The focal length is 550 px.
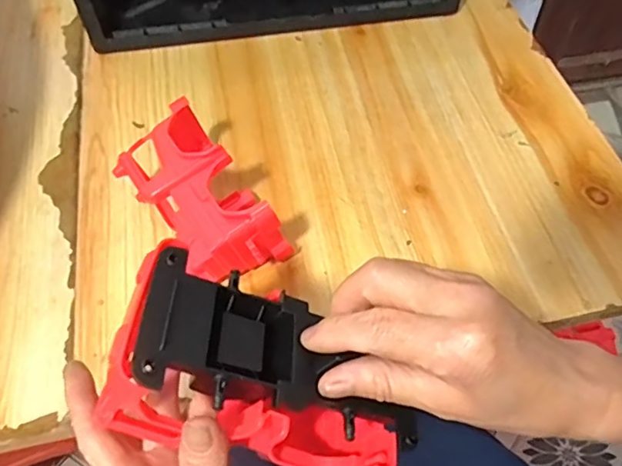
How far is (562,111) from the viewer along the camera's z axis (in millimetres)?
563

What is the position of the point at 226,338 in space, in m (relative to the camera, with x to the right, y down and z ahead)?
(-0.041, 0.052, 0.267)

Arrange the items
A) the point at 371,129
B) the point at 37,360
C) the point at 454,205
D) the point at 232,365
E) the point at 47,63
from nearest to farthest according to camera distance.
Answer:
the point at 232,365 → the point at 37,360 → the point at 454,205 → the point at 371,129 → the point at 47,63

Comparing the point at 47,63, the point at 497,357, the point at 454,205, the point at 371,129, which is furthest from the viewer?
the point at 47,63

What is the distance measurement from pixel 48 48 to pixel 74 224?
0.875 feet

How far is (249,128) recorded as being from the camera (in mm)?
564

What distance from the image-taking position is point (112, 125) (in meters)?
0.570

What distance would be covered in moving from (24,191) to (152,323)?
1.166ft

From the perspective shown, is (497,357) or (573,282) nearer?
(497,357)

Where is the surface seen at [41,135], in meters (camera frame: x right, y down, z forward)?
(-0.276, -0.100, 0.563)

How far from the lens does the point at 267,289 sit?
1.507ft

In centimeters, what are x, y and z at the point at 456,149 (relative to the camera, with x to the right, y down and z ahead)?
(14.4, -8.3, 54.3)

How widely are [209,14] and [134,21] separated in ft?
0.295

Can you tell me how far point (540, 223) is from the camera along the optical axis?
19.36 inches

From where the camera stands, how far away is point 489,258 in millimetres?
475

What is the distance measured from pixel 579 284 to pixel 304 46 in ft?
1.275

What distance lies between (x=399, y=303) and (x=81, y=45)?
1.832ft

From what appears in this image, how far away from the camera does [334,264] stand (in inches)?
18.56

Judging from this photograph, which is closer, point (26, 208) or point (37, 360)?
point (37, 360)

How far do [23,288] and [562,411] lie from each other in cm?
41.8

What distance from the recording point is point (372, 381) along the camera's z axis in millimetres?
255

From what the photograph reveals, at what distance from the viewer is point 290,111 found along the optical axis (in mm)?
577

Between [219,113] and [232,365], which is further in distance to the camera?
[219,113]
